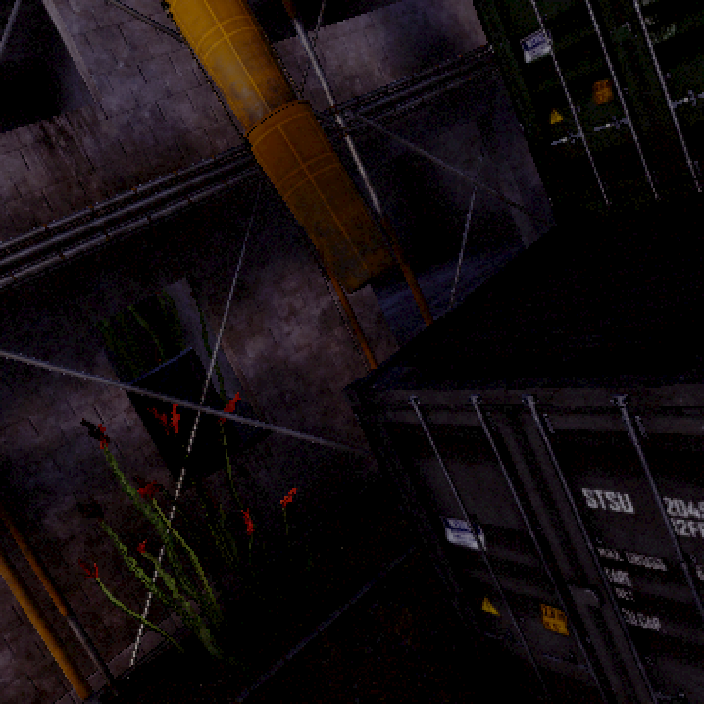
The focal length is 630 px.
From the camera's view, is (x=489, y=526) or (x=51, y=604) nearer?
(x=489, y=526)

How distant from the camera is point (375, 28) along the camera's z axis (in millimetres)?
7720

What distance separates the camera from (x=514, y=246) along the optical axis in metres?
14.9

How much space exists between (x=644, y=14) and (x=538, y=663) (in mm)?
4413

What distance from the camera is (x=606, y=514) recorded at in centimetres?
315

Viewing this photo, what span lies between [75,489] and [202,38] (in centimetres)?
453

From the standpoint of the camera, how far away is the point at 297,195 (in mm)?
3762

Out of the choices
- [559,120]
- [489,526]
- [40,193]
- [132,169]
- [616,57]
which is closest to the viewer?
[489,526]

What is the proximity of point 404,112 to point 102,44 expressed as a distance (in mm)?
3577

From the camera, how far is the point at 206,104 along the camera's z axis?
22.0 feet

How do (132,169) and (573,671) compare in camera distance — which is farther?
(132,169)

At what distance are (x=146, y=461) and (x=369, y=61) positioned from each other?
18.0 ft

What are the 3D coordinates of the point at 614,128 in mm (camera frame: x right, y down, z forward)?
(2067, -1772, 4816)

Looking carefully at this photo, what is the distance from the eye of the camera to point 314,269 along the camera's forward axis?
7.44 meters

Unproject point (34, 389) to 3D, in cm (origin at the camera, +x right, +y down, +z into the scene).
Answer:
(-305, 33, 604)

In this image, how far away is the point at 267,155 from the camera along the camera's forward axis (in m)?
3.76

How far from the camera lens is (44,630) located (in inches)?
180

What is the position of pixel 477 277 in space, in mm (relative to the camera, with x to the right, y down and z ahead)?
(2752, -1686, 13731)

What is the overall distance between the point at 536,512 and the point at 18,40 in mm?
11587

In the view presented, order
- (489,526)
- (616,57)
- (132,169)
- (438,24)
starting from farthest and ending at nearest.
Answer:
(438,24) → (132,169) → (616,57) → (489,526)

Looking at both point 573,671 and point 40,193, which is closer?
point 573,671

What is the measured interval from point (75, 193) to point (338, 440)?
13.2ft

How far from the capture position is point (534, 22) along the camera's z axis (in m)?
4.87
